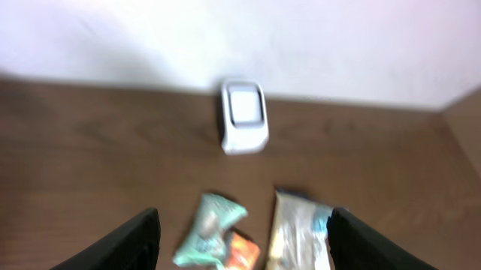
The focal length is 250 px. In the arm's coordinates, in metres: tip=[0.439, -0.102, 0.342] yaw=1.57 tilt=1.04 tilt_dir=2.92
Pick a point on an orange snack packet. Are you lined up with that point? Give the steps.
Orange snack packet: at (244, 250)
Going straight down, the gripper lands at: (162, 265)
Offset right in the image ≈ 0.123 m
Offset up in the image ≈ 0.024 m
Image right, in the arm's axes = (cos(yaw), sin(yaw)) = (cos(1.57), sin(1.57)) = (0.001, 1.000)
Image up, in the arm's axes = (-sin(yaw), cos(yaw)) = (-1.000, 0.001)
Move = offset right × image right + offset up × image up = 0.123 × (0.001, 1.000) + 0.024 × (-1.000, 0.001) = (-0.024, 0.123) m
New position = tip + move = (0.439, -0.102) + (-0.024, 0.123) = (0.415, 0.021) m
Distance to move = √((-0.024)² + 0.123²) = 0.125 m
Lined up (within 0.02 m)? 0.125 ≥ 0.02, so no
